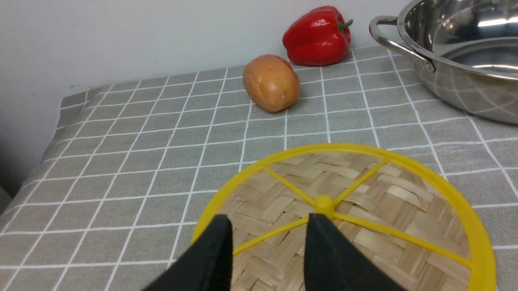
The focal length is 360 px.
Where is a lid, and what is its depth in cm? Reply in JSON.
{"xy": [364, 210], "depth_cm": 28.7}
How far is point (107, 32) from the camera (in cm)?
53.2
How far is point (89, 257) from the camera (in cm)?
31.1
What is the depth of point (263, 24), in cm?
51.3
